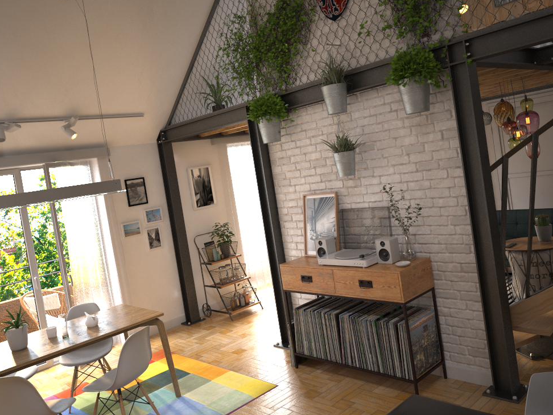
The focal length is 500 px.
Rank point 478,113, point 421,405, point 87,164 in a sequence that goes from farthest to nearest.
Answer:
point 87,164 > point 478,113 > point 421,405

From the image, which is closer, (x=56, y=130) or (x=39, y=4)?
(x=39, y=4)

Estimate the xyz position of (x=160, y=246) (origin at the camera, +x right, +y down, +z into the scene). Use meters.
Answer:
(-1.48, 0.49, 6.44)

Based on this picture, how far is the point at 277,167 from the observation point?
5.03 m

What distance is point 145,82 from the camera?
5.57 meters

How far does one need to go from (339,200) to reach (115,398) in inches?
104

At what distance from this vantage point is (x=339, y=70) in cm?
425

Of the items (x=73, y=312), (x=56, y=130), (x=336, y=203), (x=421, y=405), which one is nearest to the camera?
(x=421, y=405)

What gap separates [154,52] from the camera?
17.5ft

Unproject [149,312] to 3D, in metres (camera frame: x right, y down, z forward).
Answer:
(-1.10, 0.91, 4.41)

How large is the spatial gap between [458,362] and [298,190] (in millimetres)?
2028

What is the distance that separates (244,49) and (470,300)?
314 centimetres

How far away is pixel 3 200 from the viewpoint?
383cm

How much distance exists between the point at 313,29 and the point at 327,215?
1.66 meters

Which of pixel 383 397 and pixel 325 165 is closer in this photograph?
pixel 383 397

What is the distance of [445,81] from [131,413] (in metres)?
3.60

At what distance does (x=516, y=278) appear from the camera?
5.34 metres

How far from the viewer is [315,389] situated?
417cm

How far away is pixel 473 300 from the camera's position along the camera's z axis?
3765mm

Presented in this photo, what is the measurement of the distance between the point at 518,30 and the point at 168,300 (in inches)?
197

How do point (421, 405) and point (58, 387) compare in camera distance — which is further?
point (58, 387)

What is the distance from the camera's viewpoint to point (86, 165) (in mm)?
5795

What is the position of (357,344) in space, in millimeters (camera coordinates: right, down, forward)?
(642, 1087, 4075)
